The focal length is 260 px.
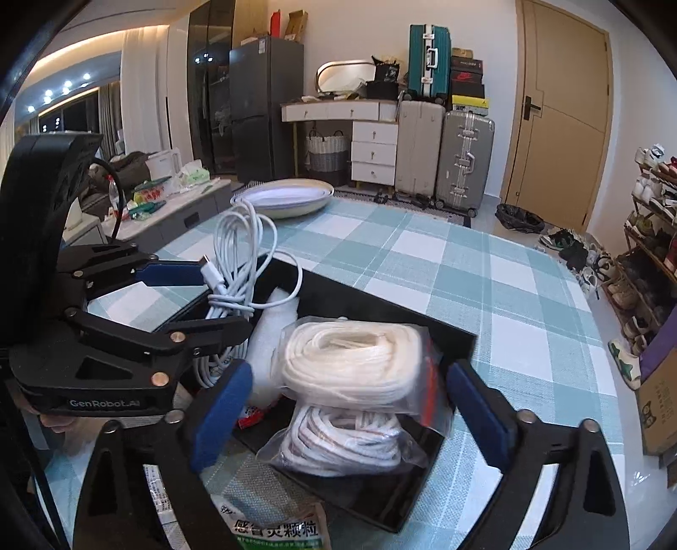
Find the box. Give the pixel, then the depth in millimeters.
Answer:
(444, 338), 152 millimeters

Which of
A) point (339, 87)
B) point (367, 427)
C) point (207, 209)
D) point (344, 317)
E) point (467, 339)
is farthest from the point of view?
point (339, 87)

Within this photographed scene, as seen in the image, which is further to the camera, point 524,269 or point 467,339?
point 524,269

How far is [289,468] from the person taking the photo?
8.7 centimetres

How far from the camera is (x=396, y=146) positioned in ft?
5.319

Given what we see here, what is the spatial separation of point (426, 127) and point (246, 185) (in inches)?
66.61

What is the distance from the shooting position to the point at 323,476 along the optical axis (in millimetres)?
89

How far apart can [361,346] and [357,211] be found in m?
0.391

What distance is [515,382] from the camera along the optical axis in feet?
0.641

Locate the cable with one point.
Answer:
(237, 253)

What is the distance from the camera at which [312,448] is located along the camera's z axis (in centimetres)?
9.3

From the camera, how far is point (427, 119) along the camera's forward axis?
1403 millimetres

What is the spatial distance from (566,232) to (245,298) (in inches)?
82.40

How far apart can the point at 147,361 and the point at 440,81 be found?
1978 mm

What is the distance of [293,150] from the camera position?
6.992 ft

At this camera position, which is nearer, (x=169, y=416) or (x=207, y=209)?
(x=169, y=416)

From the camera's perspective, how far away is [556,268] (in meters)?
0.358

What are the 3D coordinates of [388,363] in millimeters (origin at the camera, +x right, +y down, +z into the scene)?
(17, 33, 118)

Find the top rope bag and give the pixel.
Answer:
(360, 363)

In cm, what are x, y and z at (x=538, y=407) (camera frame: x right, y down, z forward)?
(16.8, 10.3, 17.2)
